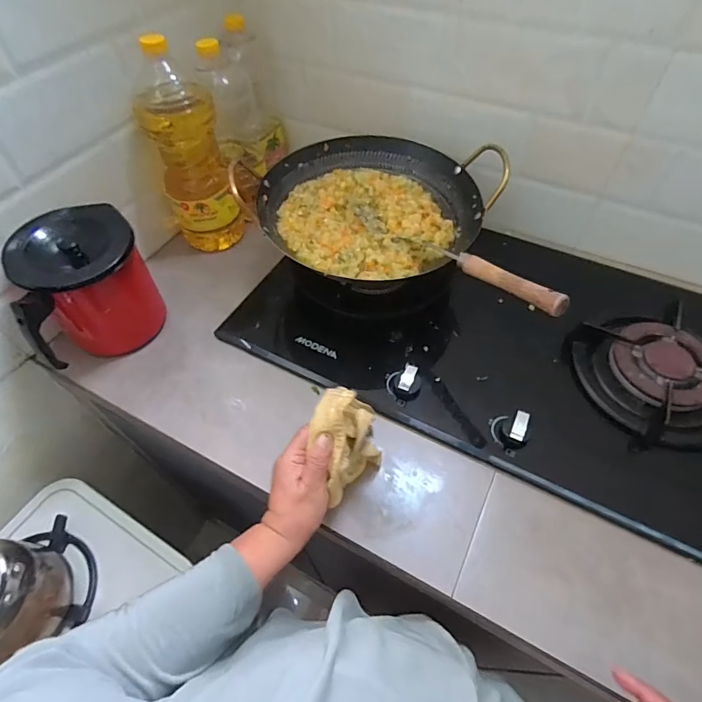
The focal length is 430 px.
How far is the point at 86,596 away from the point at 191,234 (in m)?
0.58

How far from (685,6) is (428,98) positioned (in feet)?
1.02

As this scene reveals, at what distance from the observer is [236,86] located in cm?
62.9

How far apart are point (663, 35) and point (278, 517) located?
68.8 centimetres

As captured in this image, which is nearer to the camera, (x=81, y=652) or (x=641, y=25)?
(x=81, y=652)

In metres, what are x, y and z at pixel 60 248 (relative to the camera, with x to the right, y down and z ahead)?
(-0.356, -0.126, 0.523)

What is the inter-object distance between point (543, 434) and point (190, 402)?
48.5 centimetres

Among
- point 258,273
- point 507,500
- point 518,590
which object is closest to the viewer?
point 518,590

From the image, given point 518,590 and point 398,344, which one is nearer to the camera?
point 518,590

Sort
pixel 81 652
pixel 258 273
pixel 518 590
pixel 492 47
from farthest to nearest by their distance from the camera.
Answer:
pixel 258 273 → pixel 492 47 → pixel 518 590 → pixel 81 652

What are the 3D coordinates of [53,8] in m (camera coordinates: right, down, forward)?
(-0.341, -0.393, 0.489)

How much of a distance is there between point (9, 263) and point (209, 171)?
0.29 metres

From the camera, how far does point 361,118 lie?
73.6 centimetres

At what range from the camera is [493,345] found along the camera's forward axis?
0.61 metres

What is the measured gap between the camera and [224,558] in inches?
15.02

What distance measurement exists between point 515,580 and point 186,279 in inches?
24.83

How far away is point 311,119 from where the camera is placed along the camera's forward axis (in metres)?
0.78

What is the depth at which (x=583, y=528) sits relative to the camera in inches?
18.22

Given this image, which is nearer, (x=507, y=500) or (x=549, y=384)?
(x=507, y=500)

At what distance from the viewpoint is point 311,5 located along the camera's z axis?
0.67 m

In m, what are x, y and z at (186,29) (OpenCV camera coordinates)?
(-0.239, -0.468, 0.621)

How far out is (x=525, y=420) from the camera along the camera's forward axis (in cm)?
50.8

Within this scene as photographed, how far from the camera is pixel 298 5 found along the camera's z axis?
0.68 m
